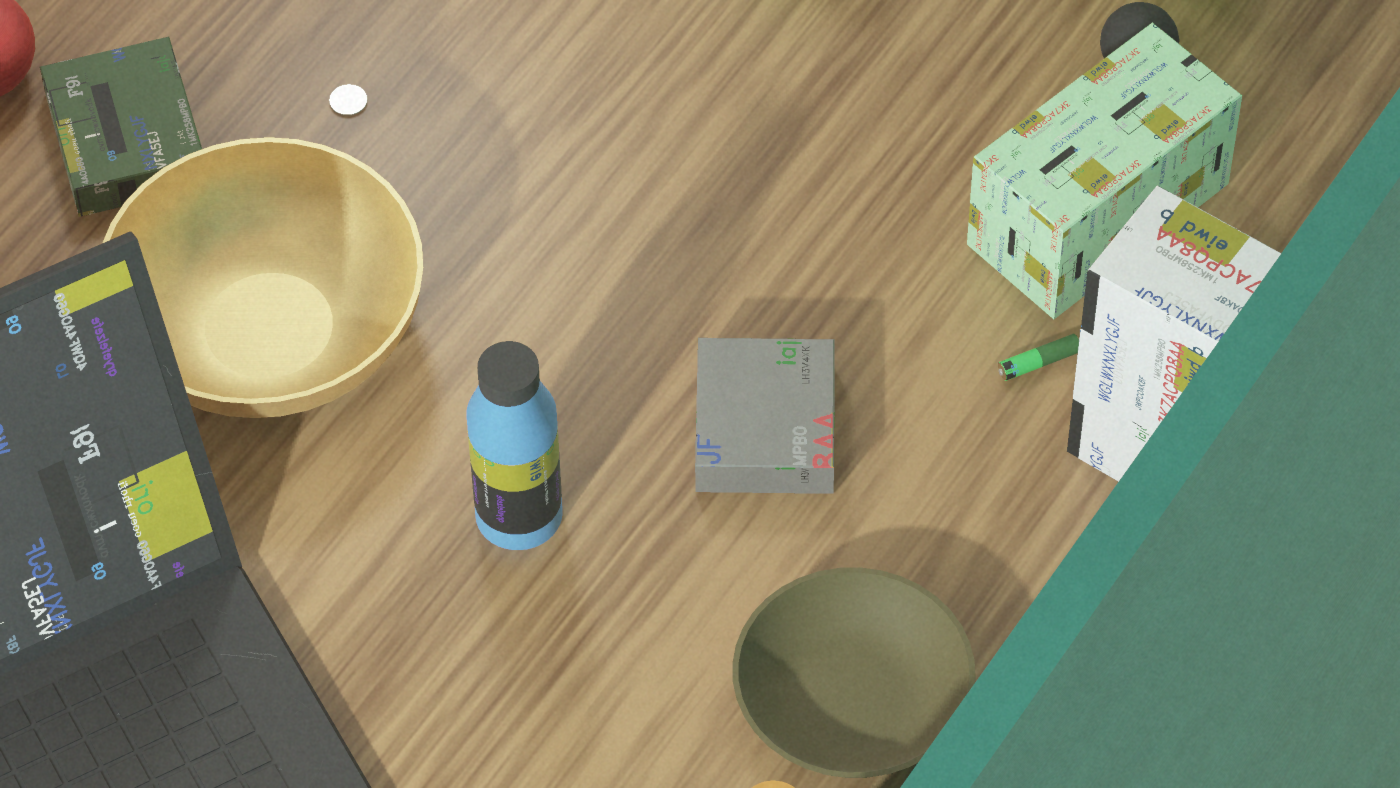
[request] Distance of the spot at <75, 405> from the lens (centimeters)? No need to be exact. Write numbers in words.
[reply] two hundred sixteen centimetres
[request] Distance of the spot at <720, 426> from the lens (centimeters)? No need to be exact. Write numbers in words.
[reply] two hundred twenty-eight centimetres
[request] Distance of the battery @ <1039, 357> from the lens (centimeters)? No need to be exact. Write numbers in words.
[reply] two hundred thirty-two centimetres
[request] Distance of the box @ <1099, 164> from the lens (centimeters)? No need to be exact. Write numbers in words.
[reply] two hundred thirty centimetres
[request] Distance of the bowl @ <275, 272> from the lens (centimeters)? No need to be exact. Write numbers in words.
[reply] two hundred thirty-six centimetres
